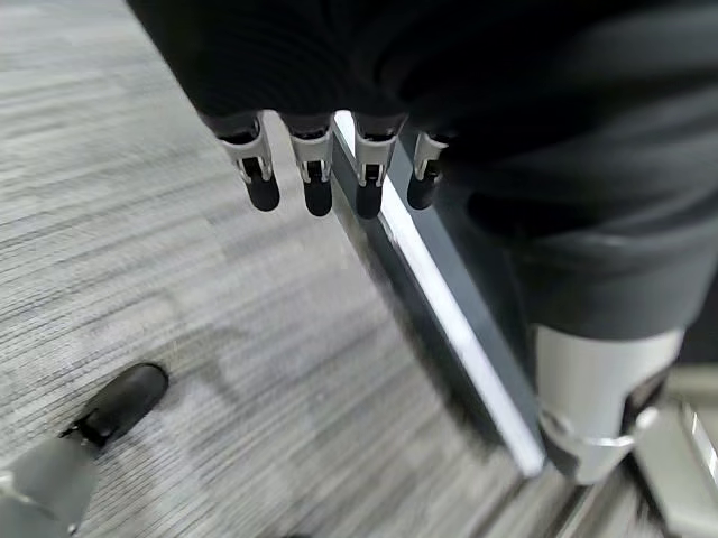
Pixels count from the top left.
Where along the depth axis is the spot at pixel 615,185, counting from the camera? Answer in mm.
42 millimetres
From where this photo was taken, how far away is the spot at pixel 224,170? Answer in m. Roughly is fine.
0.62 metres
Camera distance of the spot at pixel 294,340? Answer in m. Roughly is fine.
0.63 metres
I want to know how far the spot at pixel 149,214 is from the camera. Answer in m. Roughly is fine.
0.56 metres
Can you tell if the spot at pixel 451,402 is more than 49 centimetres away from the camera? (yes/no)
yes
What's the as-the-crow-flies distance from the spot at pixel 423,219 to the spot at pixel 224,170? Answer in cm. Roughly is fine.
36 centimetres
